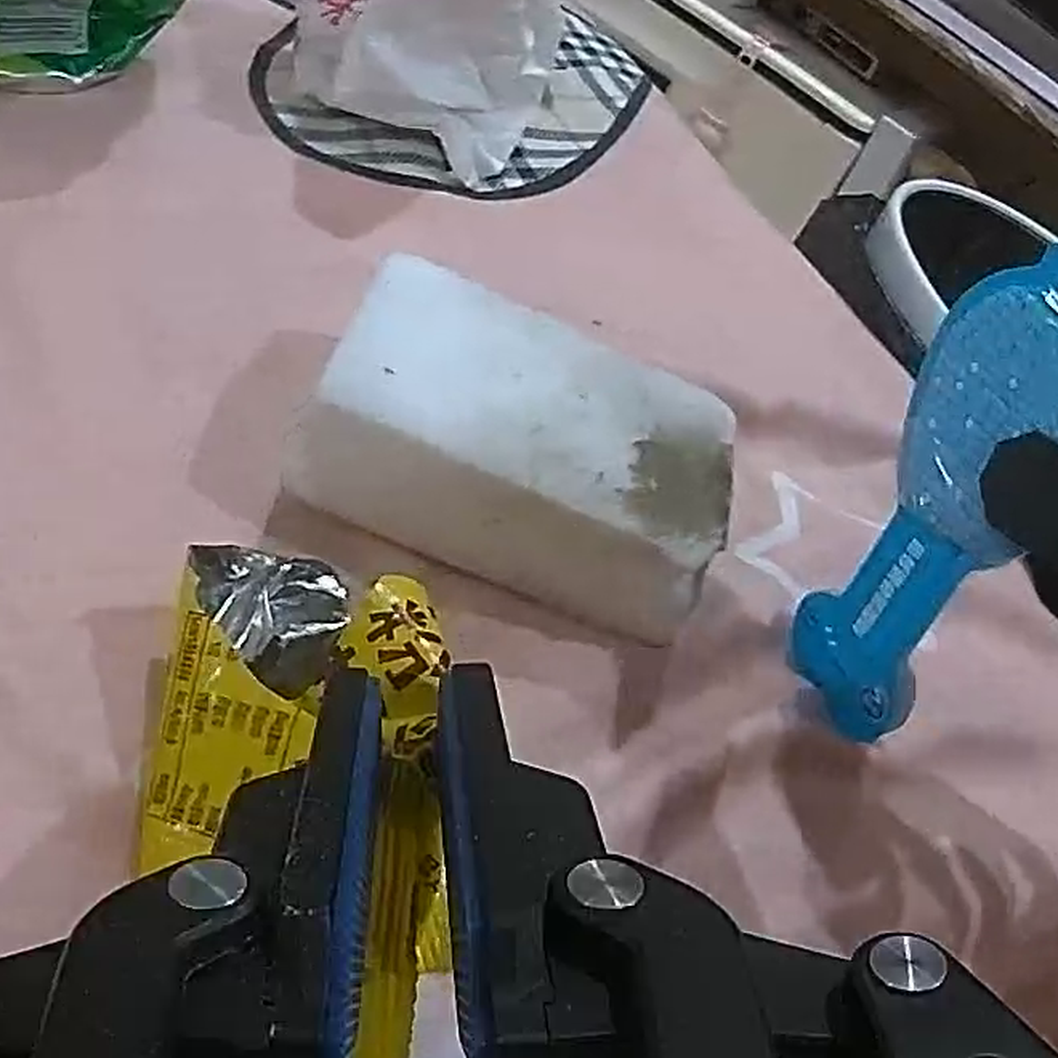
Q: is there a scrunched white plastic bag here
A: yes
